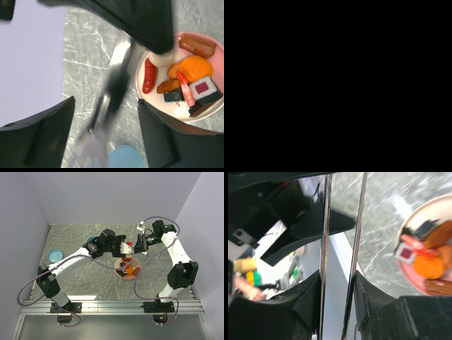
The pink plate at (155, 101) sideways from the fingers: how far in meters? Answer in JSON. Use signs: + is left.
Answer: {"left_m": -0.118}
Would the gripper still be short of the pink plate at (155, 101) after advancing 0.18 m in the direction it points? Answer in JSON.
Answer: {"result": false}
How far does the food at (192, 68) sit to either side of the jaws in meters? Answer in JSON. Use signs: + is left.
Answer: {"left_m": -0.168}
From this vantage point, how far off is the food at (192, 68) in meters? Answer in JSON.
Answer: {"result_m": 0.274}
